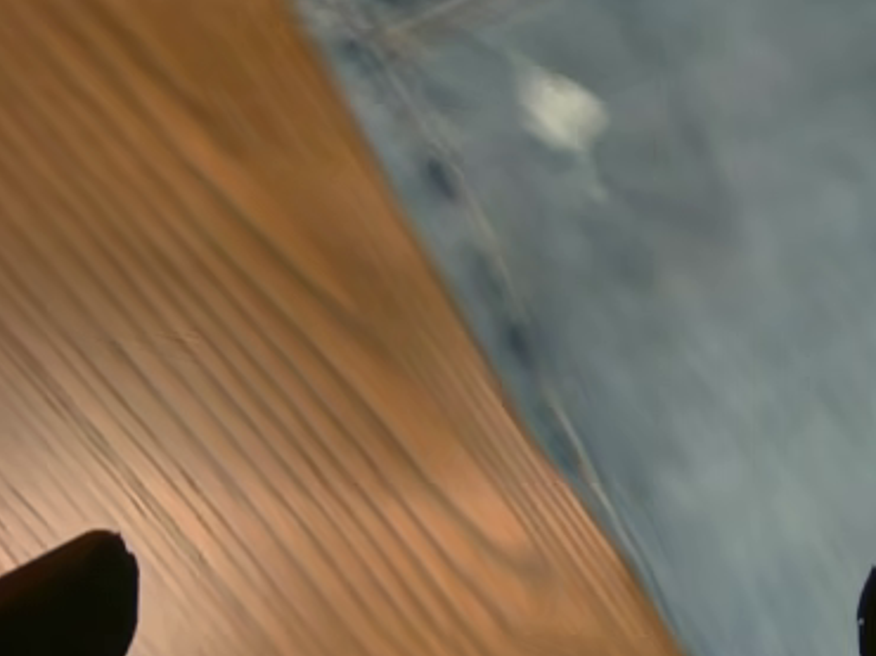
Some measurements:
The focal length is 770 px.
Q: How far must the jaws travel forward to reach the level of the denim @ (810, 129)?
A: The denim @ (810, 129) lies ahead of the gripper tips, along the gripper axis, by 6.7in.
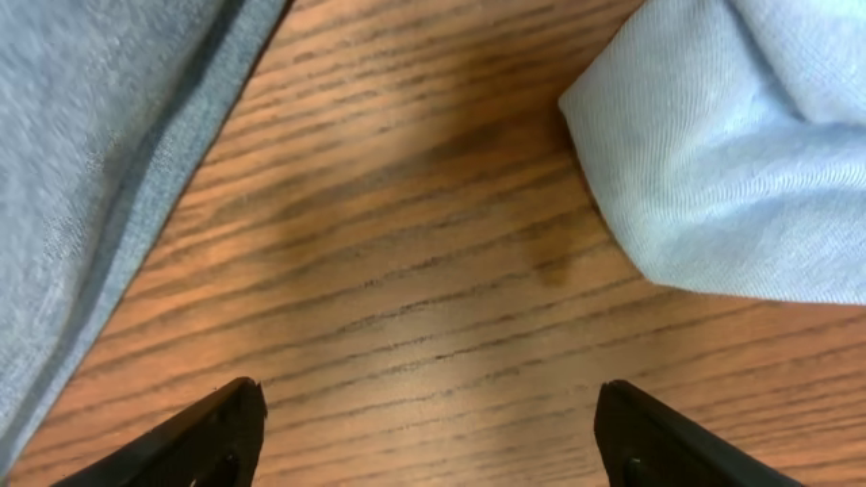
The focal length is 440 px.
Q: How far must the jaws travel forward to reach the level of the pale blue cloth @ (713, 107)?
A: The pale blue cloth @ (713, 107) lies ahead of the gripper tips, along the gripper axis, by 1.0in.
